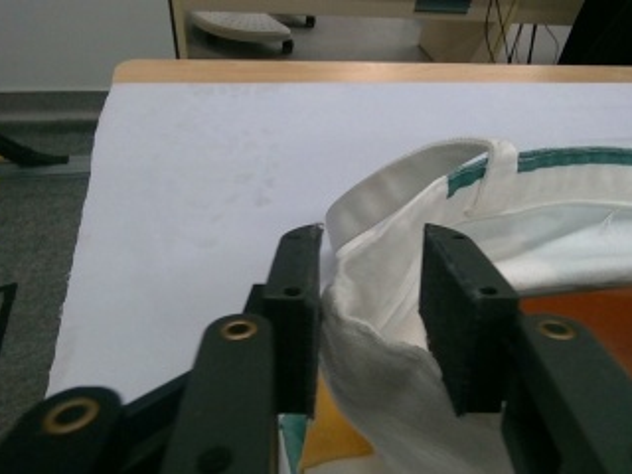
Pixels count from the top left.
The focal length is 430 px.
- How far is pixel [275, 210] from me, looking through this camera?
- 314 mm
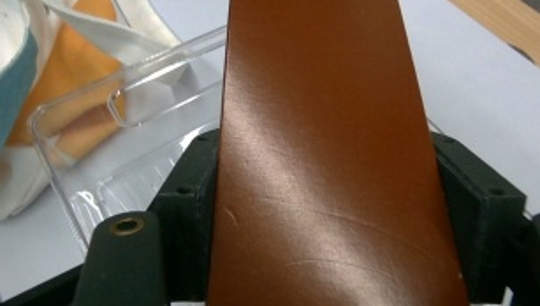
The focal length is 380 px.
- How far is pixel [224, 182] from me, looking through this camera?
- 81 mm
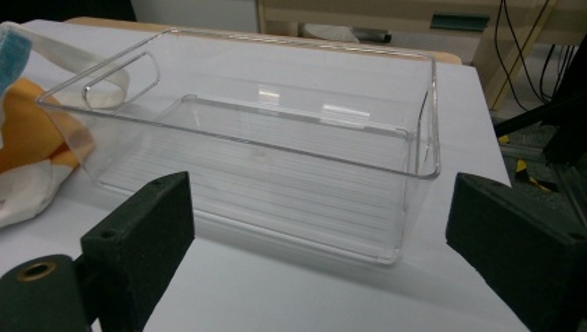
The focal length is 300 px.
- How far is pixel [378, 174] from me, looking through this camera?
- 150 mm
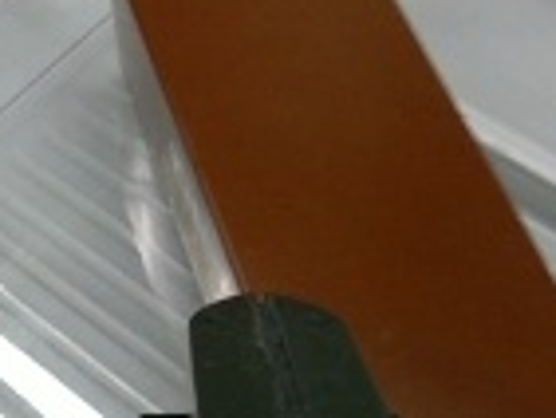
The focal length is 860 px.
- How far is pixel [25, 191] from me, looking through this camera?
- 208 mm
